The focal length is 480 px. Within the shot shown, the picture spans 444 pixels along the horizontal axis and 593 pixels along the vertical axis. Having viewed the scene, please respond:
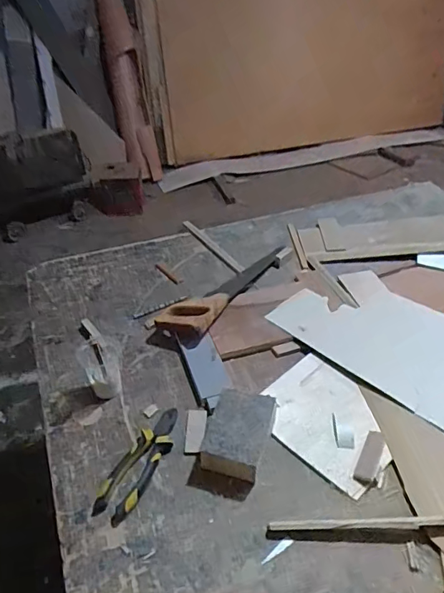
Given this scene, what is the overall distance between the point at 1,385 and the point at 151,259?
1.106 meters

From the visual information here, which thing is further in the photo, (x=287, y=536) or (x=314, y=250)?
(x=314, y=250)

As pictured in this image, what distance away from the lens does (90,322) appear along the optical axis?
96.8 cm

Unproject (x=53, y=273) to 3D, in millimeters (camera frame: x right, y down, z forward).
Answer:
(-404, -56, 1139)

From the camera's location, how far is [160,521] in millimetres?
650

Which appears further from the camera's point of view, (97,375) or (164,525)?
(97,375)

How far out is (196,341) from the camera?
89.6cm

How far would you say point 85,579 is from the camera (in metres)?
0.595

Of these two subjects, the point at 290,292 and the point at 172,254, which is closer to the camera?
the point at 290,292

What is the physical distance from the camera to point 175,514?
2.159ft

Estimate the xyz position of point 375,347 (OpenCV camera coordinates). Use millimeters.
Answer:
(285, 95, 887)

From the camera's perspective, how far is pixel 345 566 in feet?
1.967

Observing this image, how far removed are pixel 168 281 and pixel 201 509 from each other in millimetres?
529

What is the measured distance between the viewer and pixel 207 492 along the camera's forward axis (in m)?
0.680

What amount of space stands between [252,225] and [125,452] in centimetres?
74.7

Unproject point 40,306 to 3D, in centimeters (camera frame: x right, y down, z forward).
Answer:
(-40.2, 2.3, 105.3)

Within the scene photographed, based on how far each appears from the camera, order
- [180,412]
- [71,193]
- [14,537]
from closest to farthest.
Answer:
[180,412], [14,537], [71,193]

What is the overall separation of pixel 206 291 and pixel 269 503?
1.590 ft

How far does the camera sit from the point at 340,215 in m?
1.319

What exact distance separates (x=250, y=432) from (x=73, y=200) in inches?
95.28

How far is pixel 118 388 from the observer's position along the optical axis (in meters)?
0.816

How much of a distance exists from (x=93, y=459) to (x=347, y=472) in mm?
381

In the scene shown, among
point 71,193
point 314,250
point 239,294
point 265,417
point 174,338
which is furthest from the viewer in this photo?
point 71,193
